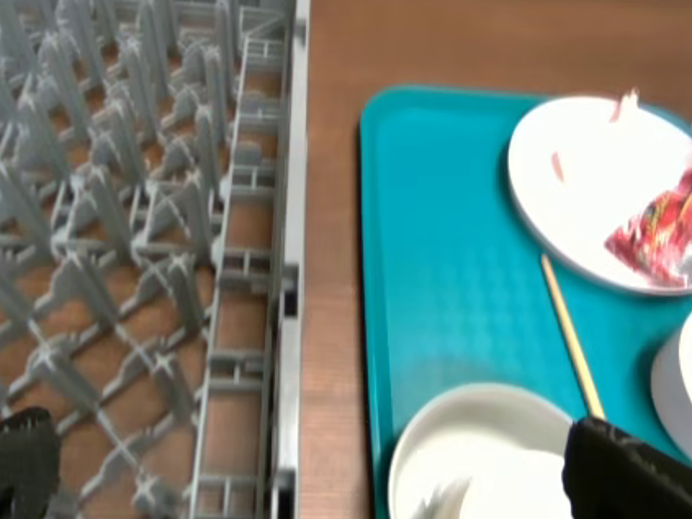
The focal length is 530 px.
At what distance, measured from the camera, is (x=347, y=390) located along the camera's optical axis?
0.34m

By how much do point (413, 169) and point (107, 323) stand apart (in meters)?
0.26

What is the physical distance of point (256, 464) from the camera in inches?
11.93

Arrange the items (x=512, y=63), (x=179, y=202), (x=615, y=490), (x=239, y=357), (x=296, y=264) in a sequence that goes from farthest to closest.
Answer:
(x=512, y=63), (x=179, y=202), (x=239, y=357), (x=296, y=264), (x=615, y=490)

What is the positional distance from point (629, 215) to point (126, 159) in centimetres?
37.8

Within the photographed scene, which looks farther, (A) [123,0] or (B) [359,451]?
(A) [123,0]

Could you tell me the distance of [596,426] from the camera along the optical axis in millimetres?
91

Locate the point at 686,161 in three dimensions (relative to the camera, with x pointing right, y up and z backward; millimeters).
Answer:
(283, 82, -456)

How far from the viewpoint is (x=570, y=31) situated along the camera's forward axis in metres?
0.56

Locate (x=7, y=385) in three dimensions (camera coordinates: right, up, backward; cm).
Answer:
(-20.2, -7.5, -30.4)

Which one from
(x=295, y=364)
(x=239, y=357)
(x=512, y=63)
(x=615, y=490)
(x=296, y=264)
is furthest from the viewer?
(x=512, y=63)

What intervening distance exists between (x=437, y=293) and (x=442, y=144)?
14.0cm

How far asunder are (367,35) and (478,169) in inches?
7.16

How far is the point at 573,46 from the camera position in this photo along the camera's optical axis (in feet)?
1.79

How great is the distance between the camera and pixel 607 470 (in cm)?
8.6

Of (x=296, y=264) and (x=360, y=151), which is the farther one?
(x=360, y=151)

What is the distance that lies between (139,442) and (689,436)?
0.32 metres

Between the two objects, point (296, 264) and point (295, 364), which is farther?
point (296, 264)

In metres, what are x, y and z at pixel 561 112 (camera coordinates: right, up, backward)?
(0.182, 0.125, -0.458)

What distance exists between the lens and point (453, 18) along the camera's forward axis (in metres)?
0.54

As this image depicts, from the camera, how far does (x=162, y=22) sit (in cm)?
44.1

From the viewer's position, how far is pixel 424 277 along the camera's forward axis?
0.38 m

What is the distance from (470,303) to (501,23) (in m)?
0.33
